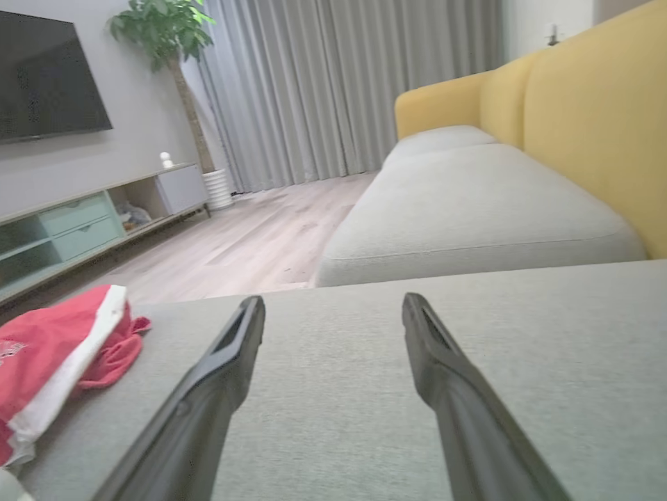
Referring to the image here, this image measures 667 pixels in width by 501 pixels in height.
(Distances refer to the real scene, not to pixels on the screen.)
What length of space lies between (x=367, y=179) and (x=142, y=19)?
7.050 ft

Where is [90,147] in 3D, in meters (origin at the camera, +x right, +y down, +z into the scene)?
(-1.691, -0.719, 2.395)

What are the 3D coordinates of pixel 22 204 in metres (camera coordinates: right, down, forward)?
(-1.811, -0.272, 1.950)

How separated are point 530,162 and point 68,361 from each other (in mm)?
1130

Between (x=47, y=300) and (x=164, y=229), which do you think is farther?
(x=164, y=229)

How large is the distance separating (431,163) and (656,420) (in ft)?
3.63

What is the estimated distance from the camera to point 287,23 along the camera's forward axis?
128.20 inches

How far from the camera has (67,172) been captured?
7.311ft

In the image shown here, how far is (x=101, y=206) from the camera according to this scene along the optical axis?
207.1 centimetres

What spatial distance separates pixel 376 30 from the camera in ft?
10.22

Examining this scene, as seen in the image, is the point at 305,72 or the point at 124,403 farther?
the point at 305,72

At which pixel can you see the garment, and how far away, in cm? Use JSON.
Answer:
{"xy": [3, 362], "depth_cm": 28.8}

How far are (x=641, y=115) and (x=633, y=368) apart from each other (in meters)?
0.55

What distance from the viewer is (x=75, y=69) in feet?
7.42

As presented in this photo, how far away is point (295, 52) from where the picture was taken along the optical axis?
10.926ft

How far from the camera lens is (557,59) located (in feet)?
3.36

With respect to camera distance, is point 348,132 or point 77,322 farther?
point 348,132

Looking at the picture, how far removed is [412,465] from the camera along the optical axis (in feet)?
0.62
